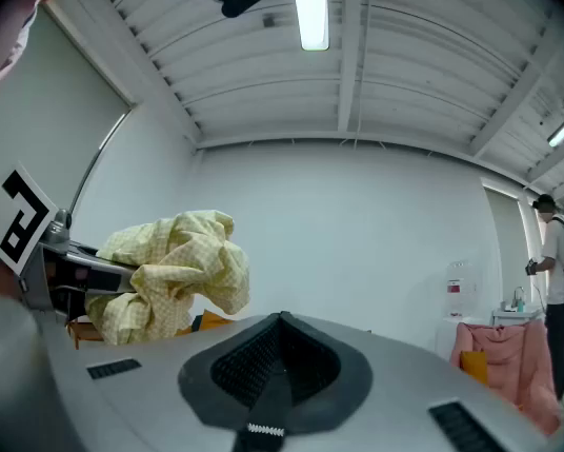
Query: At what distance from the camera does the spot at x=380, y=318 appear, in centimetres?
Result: Somewhere near 101.9 centimetres.
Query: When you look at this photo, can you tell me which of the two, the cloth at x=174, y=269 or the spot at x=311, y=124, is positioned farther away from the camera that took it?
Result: It's the spot at x=311, y=124.
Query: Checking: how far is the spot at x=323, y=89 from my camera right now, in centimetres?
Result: Maybe 120.1 centimetres.
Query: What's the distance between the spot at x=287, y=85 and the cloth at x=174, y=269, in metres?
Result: About 1.737 metres.
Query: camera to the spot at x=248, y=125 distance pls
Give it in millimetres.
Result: Depth: 1684 millimetres.
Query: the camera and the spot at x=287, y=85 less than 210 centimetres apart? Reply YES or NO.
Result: YES
